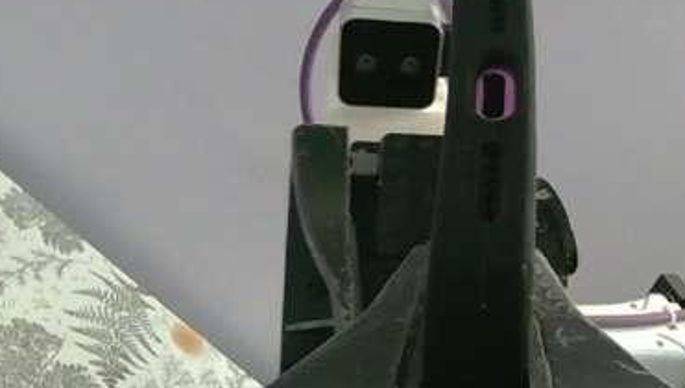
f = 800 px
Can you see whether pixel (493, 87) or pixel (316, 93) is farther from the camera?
Pixel (316, 93), I'd say.
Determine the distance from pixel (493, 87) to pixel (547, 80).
Around 715 mm.
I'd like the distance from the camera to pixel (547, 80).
792 mm from the camera.
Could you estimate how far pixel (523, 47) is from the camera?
It's roughly 109 mm from the lens.
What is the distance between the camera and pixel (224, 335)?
It's 924 mm away.
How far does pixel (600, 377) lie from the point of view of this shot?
Roughly 80 mm.
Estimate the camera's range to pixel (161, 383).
The camera is 798 mm from pixel (161, 383).
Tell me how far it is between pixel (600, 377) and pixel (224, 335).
It's about 867 mm.
